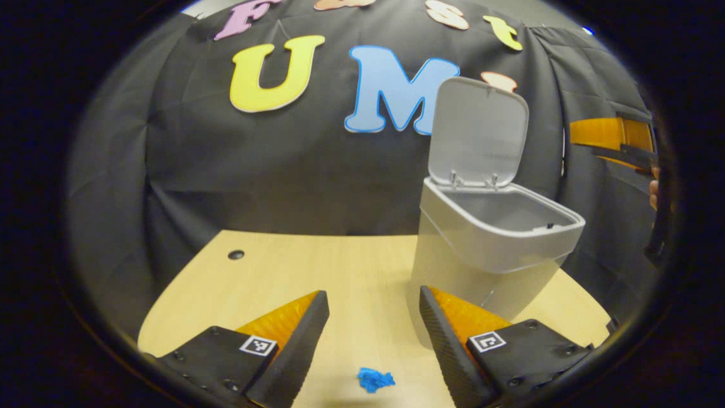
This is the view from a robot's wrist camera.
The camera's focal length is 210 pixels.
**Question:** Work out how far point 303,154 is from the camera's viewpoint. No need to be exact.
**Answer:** About 59 centimeters from the camera.

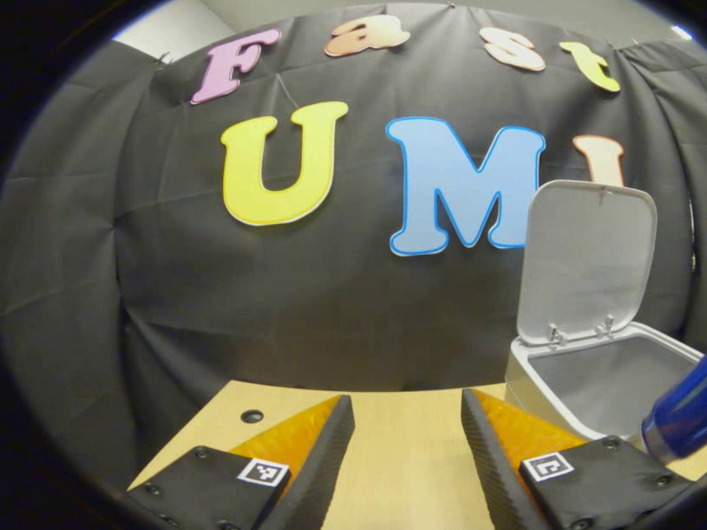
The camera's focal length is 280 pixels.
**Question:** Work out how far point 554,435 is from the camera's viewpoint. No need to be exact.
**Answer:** About 7 centimeters from the camera.

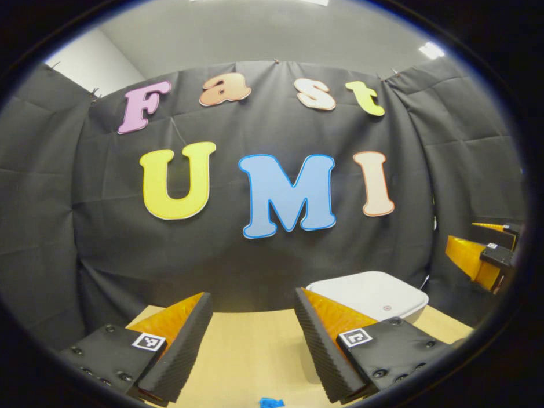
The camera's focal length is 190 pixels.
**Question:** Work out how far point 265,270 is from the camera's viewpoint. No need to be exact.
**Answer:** About 58 centimeters from the camera.

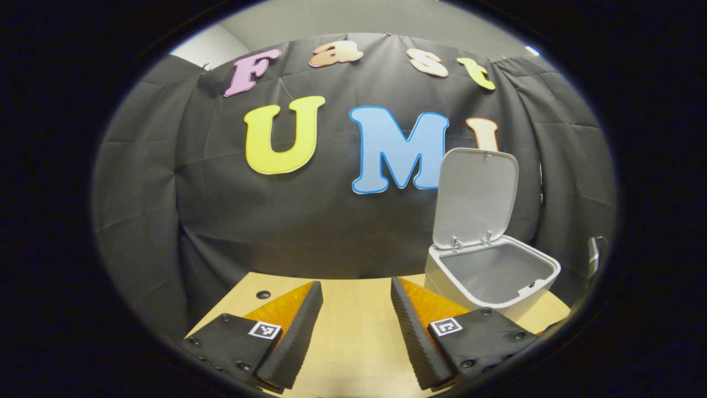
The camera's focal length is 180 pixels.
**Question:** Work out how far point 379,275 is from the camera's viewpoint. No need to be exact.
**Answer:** About 65 centimeters from the camera.

